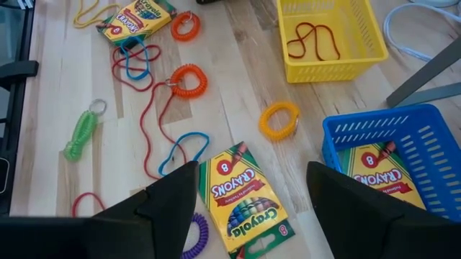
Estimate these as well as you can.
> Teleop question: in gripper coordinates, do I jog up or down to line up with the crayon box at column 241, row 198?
For pointing at the crayon box at column 241, row 198, the required vertical shift in gripper coordinates is down.
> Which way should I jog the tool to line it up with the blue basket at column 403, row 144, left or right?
My answer: right.
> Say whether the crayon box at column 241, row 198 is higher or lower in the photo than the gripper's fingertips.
The crayon box at column 241, row 198 is lower in the photo.
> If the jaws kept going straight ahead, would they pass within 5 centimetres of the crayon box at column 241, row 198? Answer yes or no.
no
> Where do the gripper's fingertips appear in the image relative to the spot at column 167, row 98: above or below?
In the image, the gripper's fingertips are below the spot at column 167, row 98.
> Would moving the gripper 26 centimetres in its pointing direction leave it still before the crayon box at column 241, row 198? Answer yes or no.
no
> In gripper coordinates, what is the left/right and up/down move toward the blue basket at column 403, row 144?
It's 18.1 centimetres to the right and 4.9 centimetres down.
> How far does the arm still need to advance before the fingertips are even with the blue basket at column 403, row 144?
13.9 centimetres or so.
